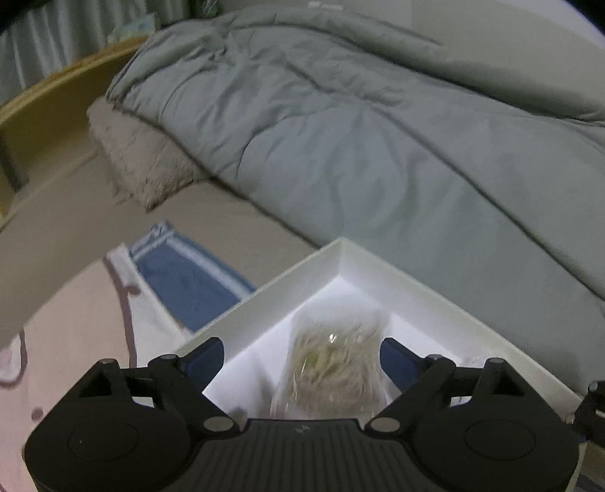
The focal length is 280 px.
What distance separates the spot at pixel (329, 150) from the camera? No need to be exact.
The scene depth at the spot at pixel (329, 150) is 30 centimeters.
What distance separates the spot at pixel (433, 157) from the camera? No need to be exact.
The scene depth at the spot at pixel (433, 157) is 25 centimeters.
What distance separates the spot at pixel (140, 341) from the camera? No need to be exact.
The scene depth at the spot at pixel (140, 341) is 23 centimeters.
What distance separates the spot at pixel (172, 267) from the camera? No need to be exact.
The scene depth at the spot at pixel (172, 267) is 30 centimeters.
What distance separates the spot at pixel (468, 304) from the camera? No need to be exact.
The scene depth at the spot at pixel (468, 304) is 22 centimeters.
